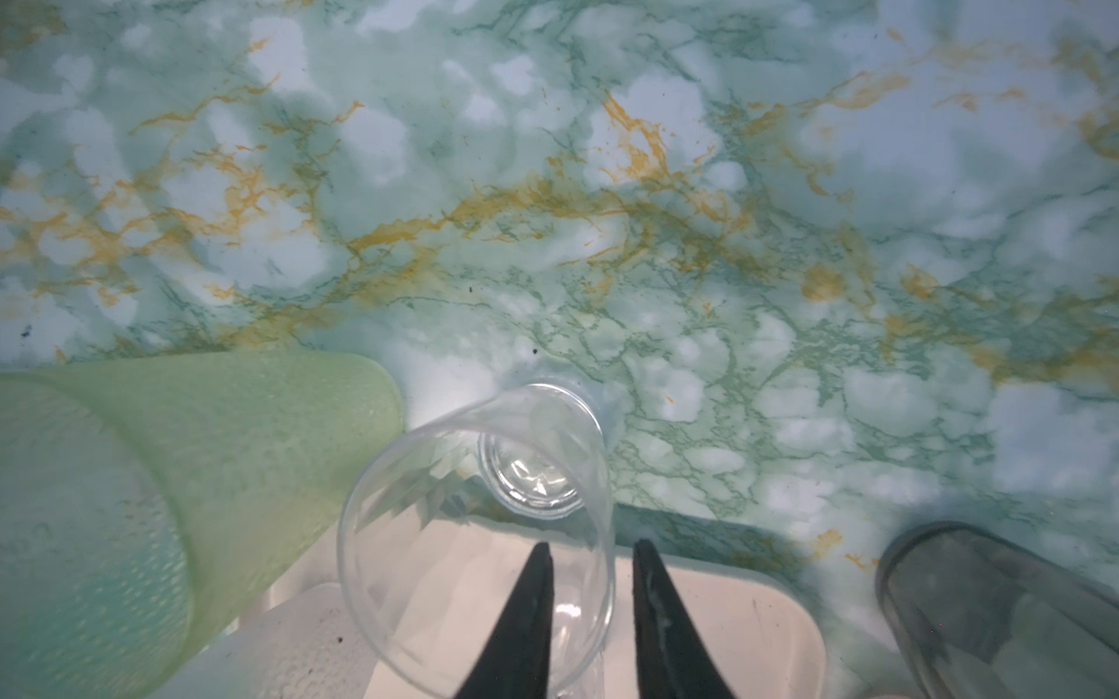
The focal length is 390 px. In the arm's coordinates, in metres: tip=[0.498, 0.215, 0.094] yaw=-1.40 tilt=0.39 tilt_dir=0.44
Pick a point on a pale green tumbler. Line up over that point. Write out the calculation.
Pale green tumbler: at (180, 469)
Where the gripper would land: (604, 445)
Gap right in the image ≈ -0.087 m
Gap up in the image ≈ 0.025 m, ignoring height (the point only appears below the landing spot because of the viewpoint)
Image right, in the arm's axes = (cos(yaw), sin(yaw)) = (cos(-1.40), sin(-1.40)) = (0.170, -0.985)
Image up, in the arm's axes = (-sin(yaw), cos(yaw)) = (0.985, 0.170)
Move = gap right · image right + gap up · image up = -0.087 · (0.170, -0.985) + 0.025 · (0.985, 0.170) = (0.010, 0.090) m
New position = tip + move = (0.498, 0.215) + (0.010, 0.090) = (0.508, 0.305) m
Distance to move = √(0.010² + 0.090²) = 0.091 m
Lined up already (within 0.02 m)? 0.091 ≥ 0.02, so no
